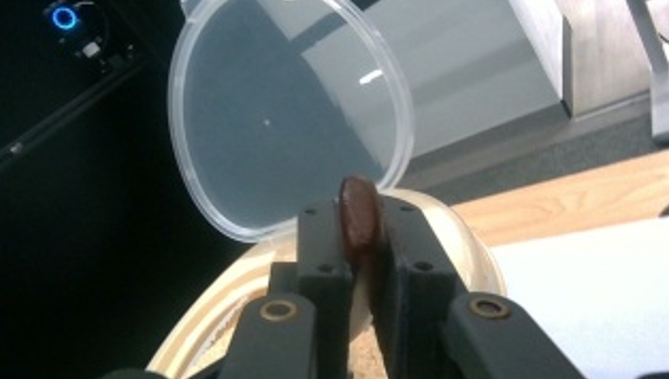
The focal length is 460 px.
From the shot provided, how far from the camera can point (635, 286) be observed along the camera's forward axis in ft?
0.941

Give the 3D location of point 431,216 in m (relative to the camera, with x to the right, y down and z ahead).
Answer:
(0.041, 0.012, 0.200)

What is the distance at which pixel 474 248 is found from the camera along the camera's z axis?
178 millimetres

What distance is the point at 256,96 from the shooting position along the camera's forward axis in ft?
0.808

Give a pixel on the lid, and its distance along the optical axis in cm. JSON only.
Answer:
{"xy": [290, 88], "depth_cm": 23.0}

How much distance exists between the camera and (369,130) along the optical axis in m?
0.209

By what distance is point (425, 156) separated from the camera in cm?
203.3

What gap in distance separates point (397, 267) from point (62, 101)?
4.476 feet

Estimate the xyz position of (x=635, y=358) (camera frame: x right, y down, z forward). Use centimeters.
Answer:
(16.4, 9.3, 25.4)

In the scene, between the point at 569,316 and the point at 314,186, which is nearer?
the point at 314,186

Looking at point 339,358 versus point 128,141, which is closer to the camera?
point 339,358

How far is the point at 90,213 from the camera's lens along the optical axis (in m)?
1.180

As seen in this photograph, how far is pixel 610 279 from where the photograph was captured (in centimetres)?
30.1

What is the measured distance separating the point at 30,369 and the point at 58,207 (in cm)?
38.4

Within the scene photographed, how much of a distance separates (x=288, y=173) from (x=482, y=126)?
1.742 m

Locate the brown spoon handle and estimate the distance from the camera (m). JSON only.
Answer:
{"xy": [356, 216], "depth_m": 0.094}

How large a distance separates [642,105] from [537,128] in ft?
1.100

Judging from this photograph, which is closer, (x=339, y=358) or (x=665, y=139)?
(x=339, y=358)

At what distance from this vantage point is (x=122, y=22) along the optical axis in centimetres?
134.9
